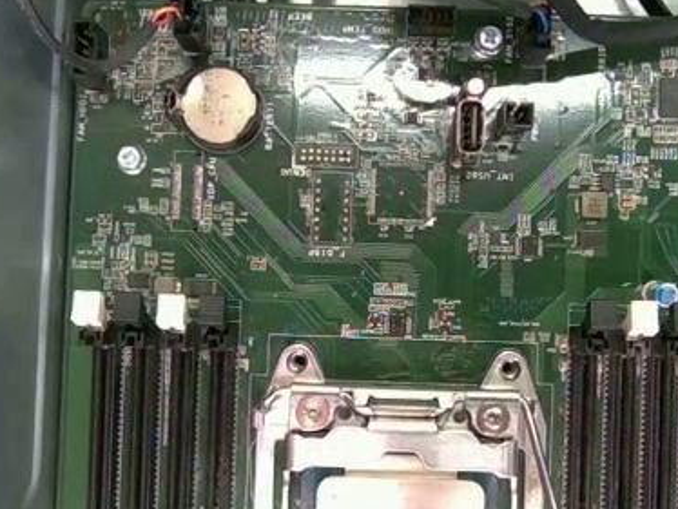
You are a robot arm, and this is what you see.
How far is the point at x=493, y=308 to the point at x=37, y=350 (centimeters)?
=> 11.9 centimetres.
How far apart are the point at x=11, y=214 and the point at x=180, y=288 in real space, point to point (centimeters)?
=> 4.4 centimetres.
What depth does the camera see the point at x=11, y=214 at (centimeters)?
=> 17.4 centimetres.
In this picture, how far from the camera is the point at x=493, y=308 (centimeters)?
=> 18.9 centimetres.
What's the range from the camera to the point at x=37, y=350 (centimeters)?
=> 18.6 centimetres.
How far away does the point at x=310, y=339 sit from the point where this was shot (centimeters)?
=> 19.1 centimetres.
